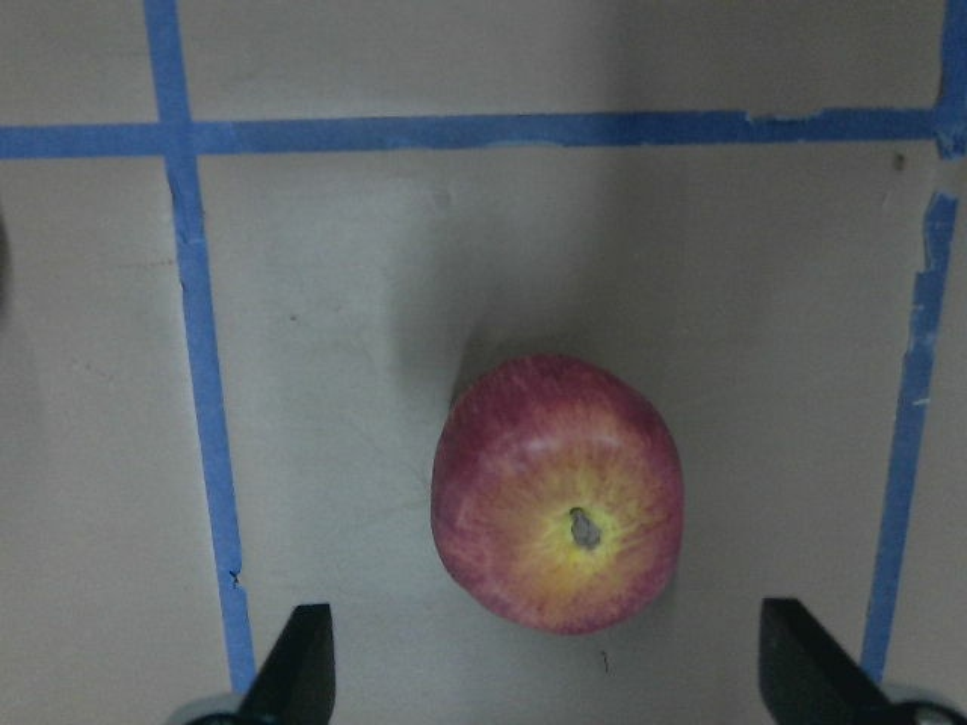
The red apple appears at a camera distance of 18.4 centimetres.
For the red apple, the width is 7.0 centimetres.
